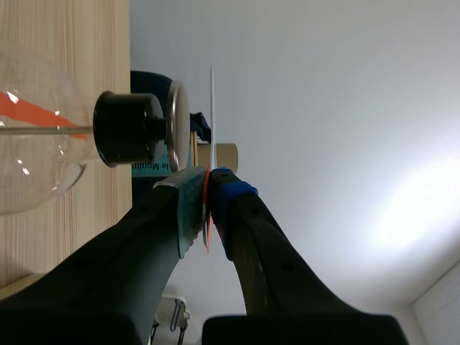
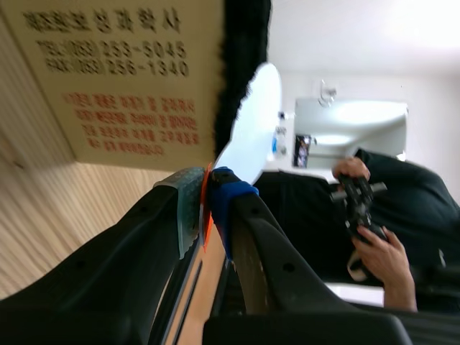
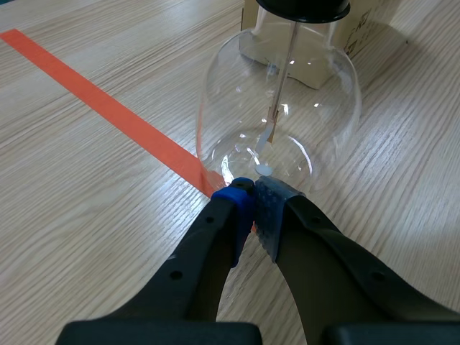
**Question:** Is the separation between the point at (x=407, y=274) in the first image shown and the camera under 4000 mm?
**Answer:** Yes.

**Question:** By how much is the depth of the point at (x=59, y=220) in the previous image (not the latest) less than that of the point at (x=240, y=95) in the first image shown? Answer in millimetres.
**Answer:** 843

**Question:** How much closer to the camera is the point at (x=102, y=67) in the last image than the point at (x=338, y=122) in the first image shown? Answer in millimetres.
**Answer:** 818

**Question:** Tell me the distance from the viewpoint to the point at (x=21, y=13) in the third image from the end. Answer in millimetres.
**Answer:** 245

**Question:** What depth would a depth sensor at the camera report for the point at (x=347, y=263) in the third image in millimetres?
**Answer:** 71

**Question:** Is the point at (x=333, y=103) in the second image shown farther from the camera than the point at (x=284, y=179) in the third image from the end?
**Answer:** Yes.

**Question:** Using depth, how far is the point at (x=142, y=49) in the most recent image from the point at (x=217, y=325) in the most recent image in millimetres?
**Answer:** 301

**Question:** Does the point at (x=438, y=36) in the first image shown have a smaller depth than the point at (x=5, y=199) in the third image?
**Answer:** No.

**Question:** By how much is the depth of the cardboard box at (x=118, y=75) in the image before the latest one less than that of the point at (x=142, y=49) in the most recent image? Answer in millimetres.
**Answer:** 157

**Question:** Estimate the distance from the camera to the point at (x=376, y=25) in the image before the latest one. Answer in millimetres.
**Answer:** 1532

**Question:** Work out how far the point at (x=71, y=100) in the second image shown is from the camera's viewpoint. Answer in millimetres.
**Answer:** 146

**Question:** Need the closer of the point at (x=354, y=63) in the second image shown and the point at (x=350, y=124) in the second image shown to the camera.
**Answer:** point at (x=354, y=63) in the second image shown

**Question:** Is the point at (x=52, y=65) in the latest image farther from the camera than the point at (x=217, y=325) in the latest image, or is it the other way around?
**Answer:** point at (x=52, y=65) in the latest image

